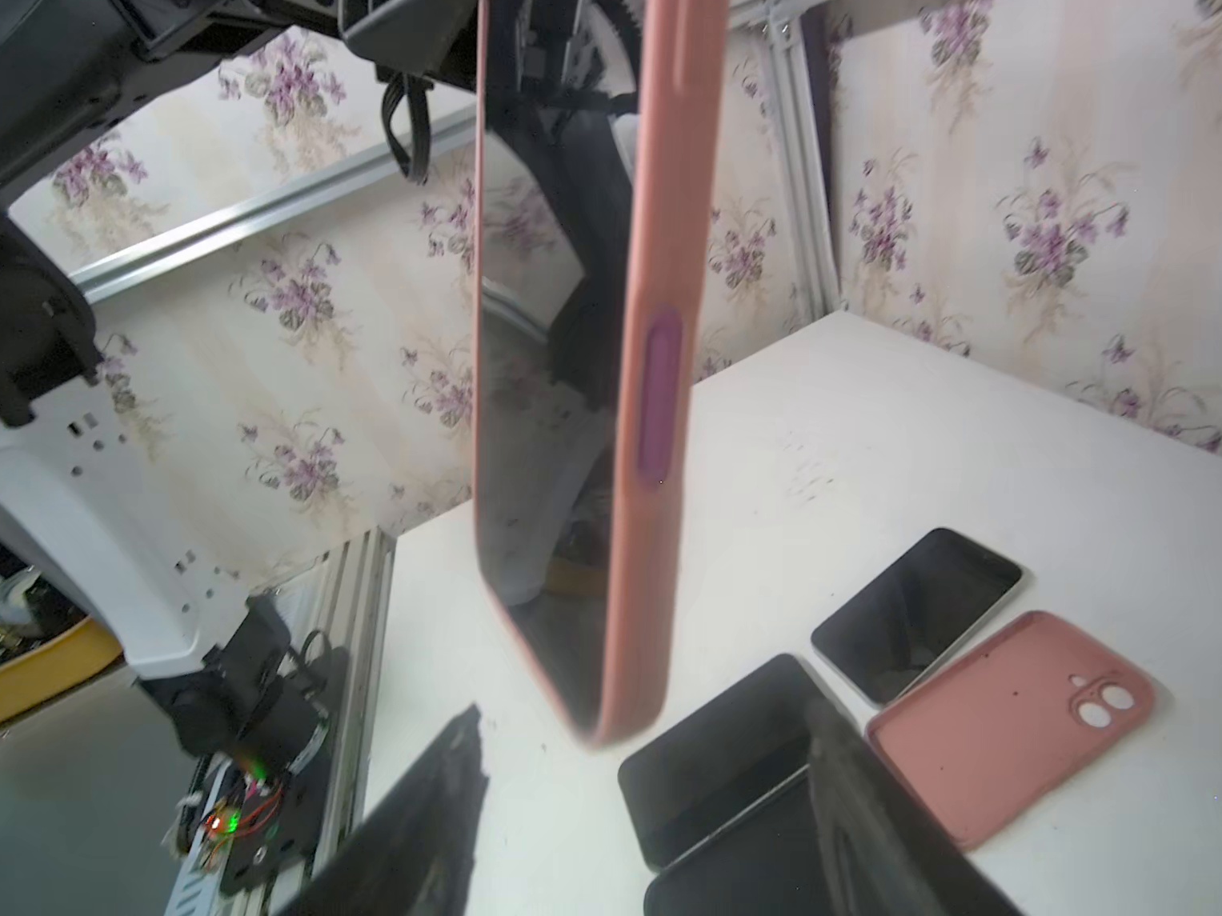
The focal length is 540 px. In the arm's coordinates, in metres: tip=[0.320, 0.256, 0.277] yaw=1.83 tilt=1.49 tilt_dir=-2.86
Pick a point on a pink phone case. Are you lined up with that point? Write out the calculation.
Pink phone case: pixel (984, 738)
Where the gripper would land if lowered vertically: (638, 740)
Gap right in the picture ≈ 0.127 m
Gap up in the picture ≈ 0.133 m
Picture right, in the arm's axes = (cos(yaw), sin(yaw)) = (cos(1.83), sin(1.83)) = (-0.256, 0.967)
Picture up, in the arm's axes = (-sin(yaw), cos(yaw)) = (-0.967, -0.256)
Move = gap right · picture right + gap up · picture up = 0.127 · (-0.256, 0.967) + 0.133 · (-0.967, -0.256) = (-0.161, 0.089) m
Goal = tip + move = (0.320, 0.256) + (-0.161, 0.089) = (0.159, 0.345) m
Distance to move = √((-0.161)² + 0.089²) = 0.184 m
Lined up (within 0.02 m)? 0.184 ≥ 0.02, so no
